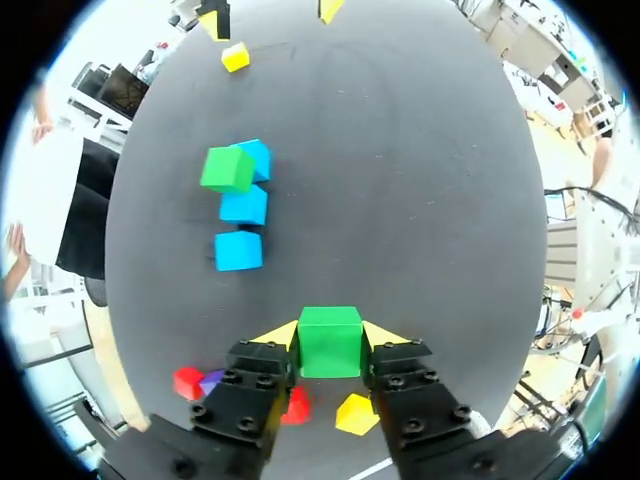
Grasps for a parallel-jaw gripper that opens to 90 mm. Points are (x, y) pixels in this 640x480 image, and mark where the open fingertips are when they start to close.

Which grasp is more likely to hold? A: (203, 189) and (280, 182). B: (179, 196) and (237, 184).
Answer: A

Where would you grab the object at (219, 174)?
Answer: [[201, 204], [282, 150]]

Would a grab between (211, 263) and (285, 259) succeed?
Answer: Yes

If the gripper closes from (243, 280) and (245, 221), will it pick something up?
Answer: No

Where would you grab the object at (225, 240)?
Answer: [[211, 247], [283, 257]]

